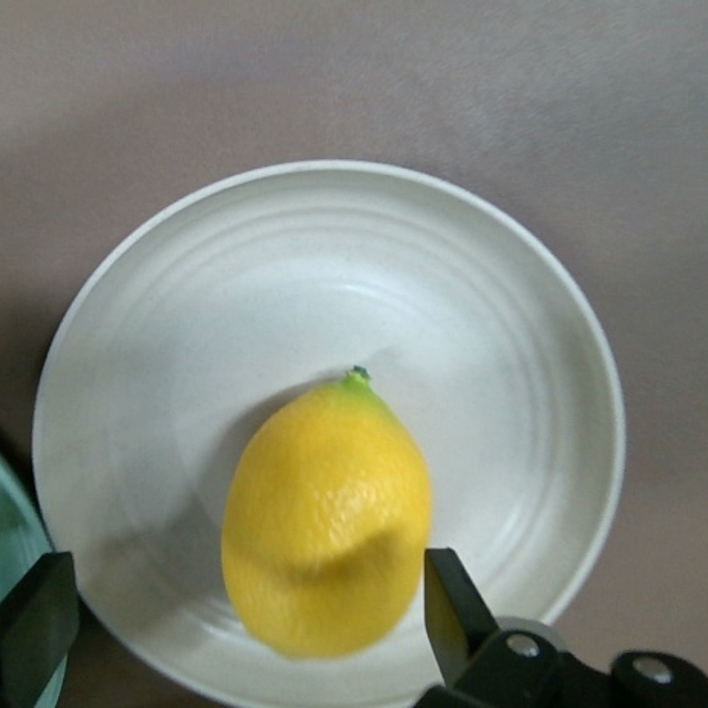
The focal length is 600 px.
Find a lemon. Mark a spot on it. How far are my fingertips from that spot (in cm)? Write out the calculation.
Where the fingertips would meet: pixel (251, 558), depth ≈ 16.4 cm
Lemon: pixel (328, 509), depth ≈ 16.1 cm
Ahead = object depth − fingertip depth = 16.1 − 16.4 = -0.3 cm
Right of the fingertips ≈ 2.1 cm
Down from the fingertips ≈ -1.4 cm
Distance = √(ahead² + right² + down²) = √((-0.3)² + 2.1² + (-1.4)²) = 2.5 cm
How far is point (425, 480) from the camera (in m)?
0.178
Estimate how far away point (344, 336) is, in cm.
21.1
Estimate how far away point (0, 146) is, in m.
0.208
